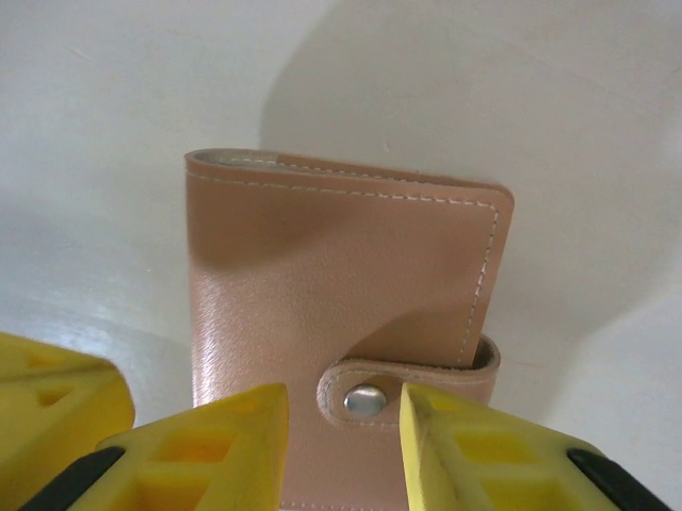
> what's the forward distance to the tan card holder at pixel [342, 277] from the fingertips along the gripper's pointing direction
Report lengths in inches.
0.5 in.
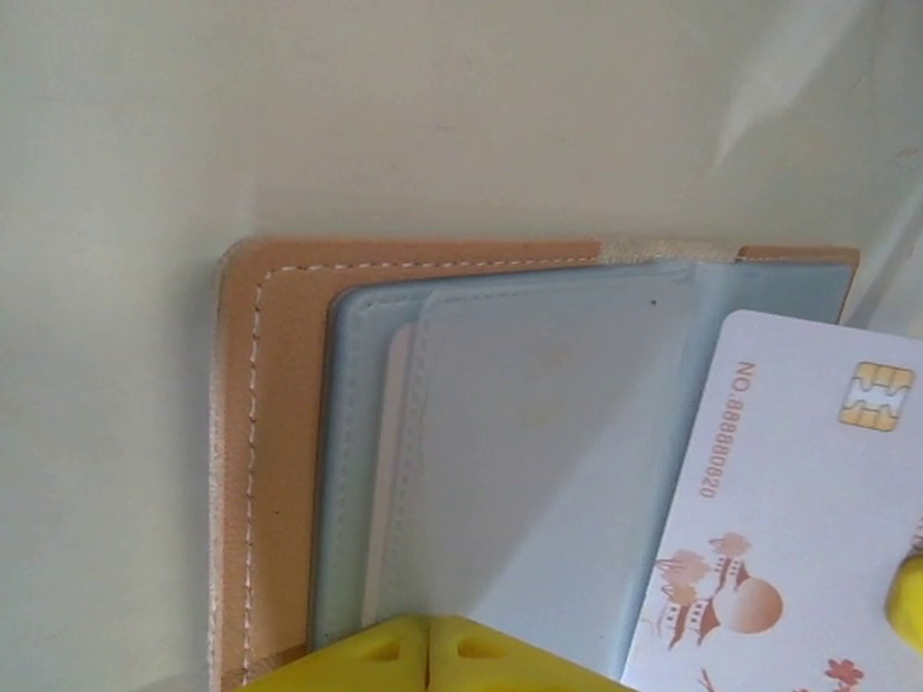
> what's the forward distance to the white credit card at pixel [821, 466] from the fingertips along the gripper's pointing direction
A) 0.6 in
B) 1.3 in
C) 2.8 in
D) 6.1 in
B
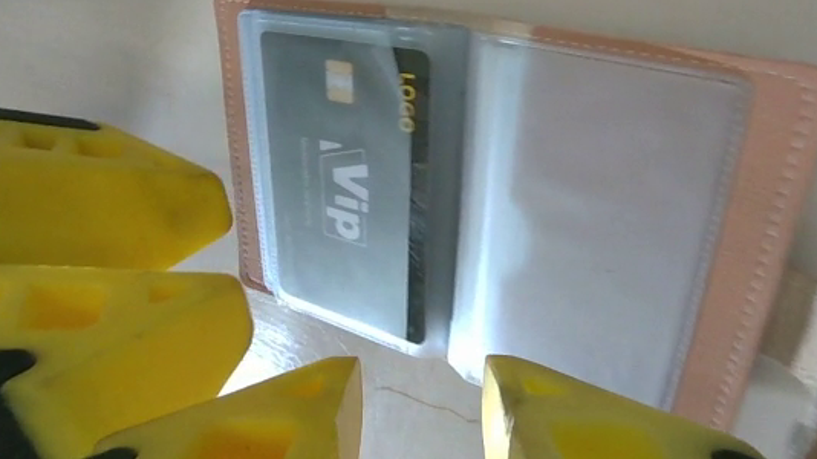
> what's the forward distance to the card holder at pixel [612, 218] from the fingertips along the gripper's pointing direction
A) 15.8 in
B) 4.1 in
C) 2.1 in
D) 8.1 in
C
